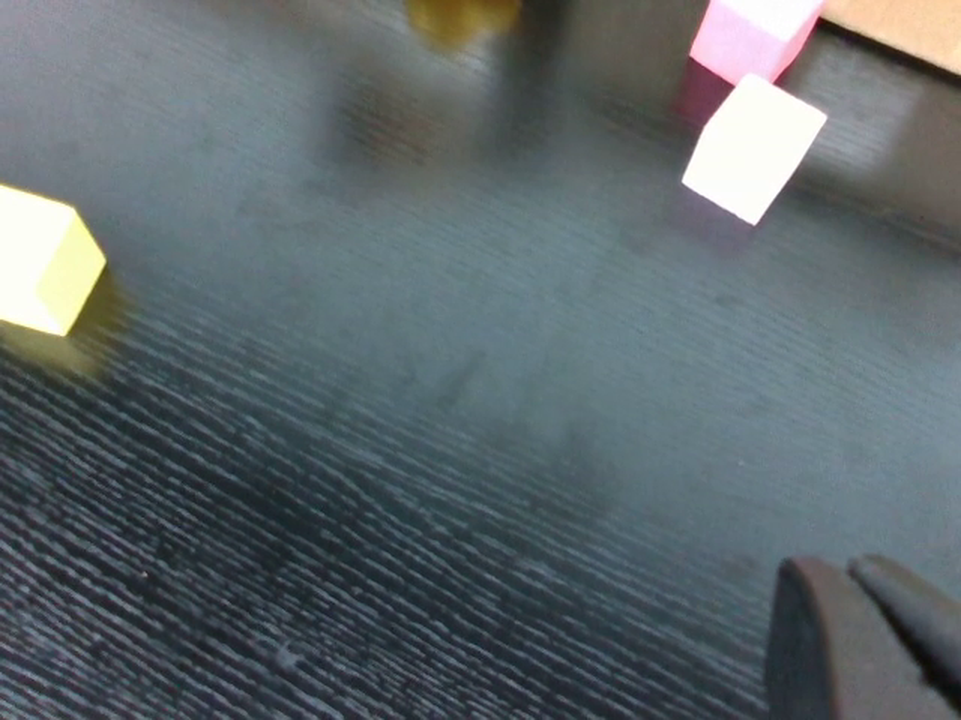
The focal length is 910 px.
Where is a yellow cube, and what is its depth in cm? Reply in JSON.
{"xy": [41, 263], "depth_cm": 31.9}
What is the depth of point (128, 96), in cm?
38.5
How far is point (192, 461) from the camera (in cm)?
32.3
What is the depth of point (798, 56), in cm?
42.8
